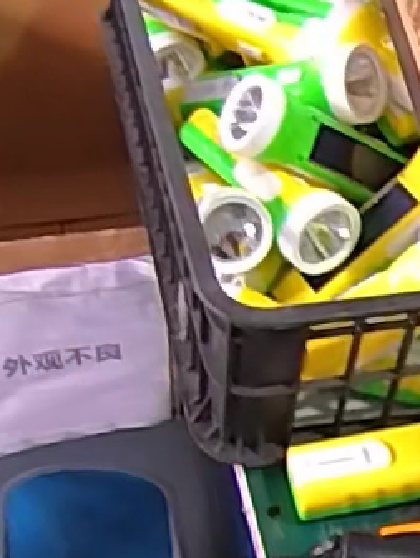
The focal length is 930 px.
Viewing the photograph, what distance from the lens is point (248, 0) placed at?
0.717 metres

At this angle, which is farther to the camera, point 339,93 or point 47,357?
point 47,357

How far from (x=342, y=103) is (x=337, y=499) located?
0.887ft

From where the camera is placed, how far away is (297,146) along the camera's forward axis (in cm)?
62.3

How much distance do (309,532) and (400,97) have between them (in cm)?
31.4

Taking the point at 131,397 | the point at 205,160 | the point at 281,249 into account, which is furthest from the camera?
the point at 131,397

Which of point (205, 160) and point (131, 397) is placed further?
point (131, 397)

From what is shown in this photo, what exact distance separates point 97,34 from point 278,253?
1.576ft

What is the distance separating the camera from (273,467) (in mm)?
580

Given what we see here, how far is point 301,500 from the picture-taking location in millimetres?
539

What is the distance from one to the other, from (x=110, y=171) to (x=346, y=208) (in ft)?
1.941

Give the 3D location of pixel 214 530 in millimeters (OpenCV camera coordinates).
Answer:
(6, 281, 1044)

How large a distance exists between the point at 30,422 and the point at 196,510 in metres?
0.257

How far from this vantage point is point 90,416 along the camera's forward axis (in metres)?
0.870

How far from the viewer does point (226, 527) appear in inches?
40.54

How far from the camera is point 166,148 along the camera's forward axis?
0.644 m

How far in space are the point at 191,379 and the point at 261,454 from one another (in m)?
0.074

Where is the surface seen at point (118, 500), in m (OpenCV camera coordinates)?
(-0.130, 0.319, 1.355)

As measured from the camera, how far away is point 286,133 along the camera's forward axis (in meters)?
0.627

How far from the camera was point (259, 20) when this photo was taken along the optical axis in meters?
0.707

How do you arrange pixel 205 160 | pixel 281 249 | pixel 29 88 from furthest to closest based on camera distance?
pixel 29 88, pixel 205 160, pixel 281 249

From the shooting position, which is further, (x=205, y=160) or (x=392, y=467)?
(x=205, y=160)

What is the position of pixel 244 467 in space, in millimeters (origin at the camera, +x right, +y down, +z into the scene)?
(22, 117, 579)
